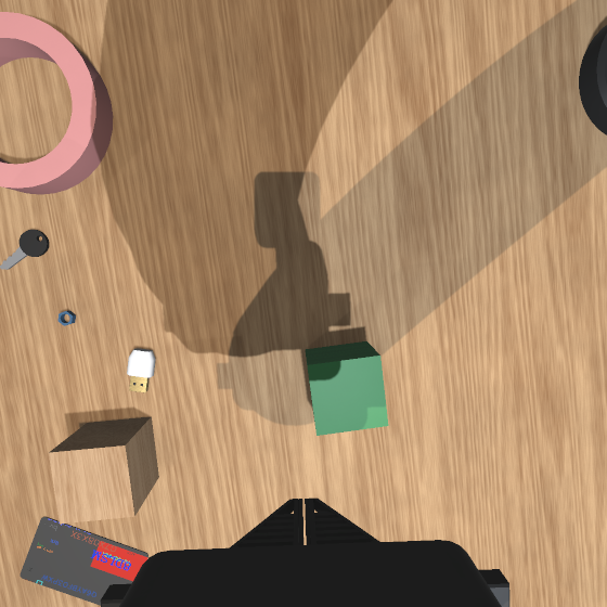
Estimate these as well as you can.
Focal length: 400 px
Please tell me the depth of the block located at (104, 469) as seen from the camera.
Answer: 0.254m
In the hand cam, gripper up or down to aim squarely at the key located at (27, 247)?
Answer: up
Give the two-axis move, ignoring depth, that centers the gripper on the nut located at (63, 319).
Answer: 0.171m to the left, 0.057m up
how far do the fingers have to go forward to get to the USB stick located at (140, 369)
Answer: 0.139m
Tell me how far the end effector's fingertips are from the block located at (346, 388).
Answer: 0.109m
How far off are the gripper fingertips from the roll of tape located at (86, 108)?
Answer: 0.263m
